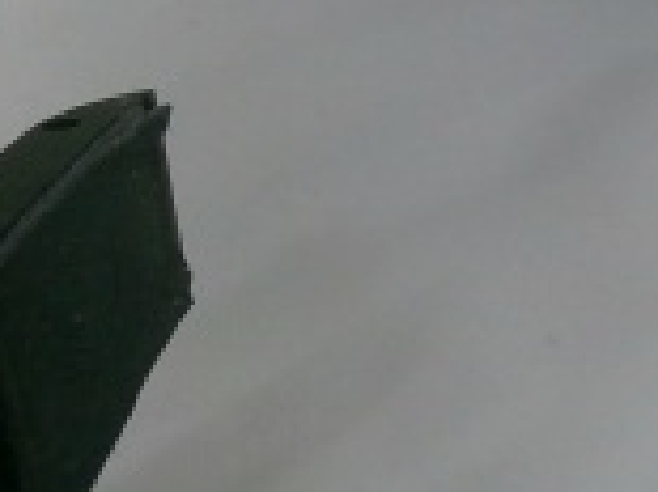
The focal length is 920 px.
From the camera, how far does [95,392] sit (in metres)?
0.090

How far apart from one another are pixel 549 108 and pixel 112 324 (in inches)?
4.15

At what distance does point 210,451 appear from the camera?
0.145 m

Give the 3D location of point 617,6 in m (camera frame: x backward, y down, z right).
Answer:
(-0.180, -0.049, 0.059)

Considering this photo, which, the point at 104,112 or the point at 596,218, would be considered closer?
the point at 104,112

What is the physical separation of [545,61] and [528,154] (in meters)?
0.021

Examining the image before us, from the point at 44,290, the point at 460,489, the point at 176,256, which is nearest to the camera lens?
the point at 44,290

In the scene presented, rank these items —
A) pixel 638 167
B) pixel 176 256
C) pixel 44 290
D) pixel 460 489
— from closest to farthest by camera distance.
pixel 44 290
pixel 176 256
pixel 460 489
pixel 638 167

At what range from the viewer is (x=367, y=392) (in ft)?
0.490

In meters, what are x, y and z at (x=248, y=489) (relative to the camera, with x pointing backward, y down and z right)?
(-0.143, 0.037, -0.012)

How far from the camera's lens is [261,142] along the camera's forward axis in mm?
165

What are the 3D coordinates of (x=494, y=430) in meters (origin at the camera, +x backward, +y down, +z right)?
(-0.148, 0.030, 0.027)

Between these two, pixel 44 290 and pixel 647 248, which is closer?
pixel 44 290

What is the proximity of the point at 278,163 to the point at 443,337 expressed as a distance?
0.042m

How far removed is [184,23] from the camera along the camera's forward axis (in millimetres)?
173

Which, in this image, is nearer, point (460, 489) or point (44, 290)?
point (44, 290)

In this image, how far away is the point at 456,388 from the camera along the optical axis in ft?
0.494

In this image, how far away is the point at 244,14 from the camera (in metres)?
0.174

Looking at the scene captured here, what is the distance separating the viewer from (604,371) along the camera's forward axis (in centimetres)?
15.3

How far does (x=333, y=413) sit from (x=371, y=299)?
2.0cm

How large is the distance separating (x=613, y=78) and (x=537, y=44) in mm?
16

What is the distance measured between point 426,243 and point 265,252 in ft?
0.090

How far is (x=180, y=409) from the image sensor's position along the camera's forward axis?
0.147 meters
